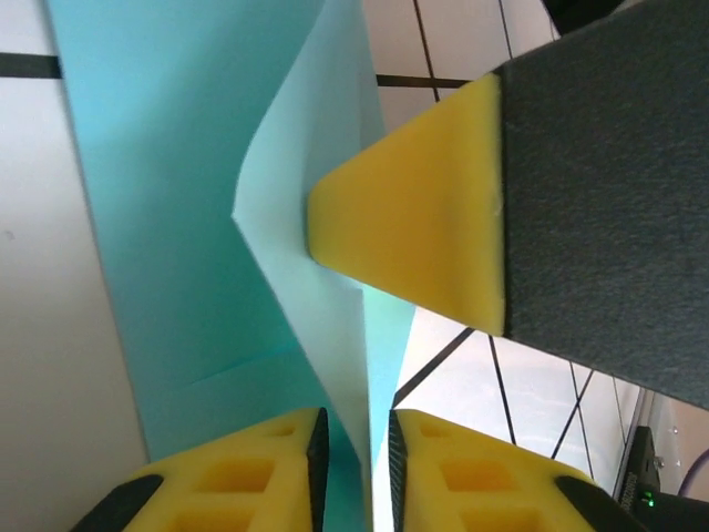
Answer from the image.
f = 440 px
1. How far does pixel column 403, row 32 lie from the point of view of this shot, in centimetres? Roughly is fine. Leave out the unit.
16
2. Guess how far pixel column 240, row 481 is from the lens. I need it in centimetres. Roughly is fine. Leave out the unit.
7
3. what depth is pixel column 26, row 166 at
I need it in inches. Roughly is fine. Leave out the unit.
3
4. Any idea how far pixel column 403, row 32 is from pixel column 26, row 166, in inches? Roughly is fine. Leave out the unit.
5
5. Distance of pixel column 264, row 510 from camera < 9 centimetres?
Yes
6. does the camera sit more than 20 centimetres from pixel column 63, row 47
No
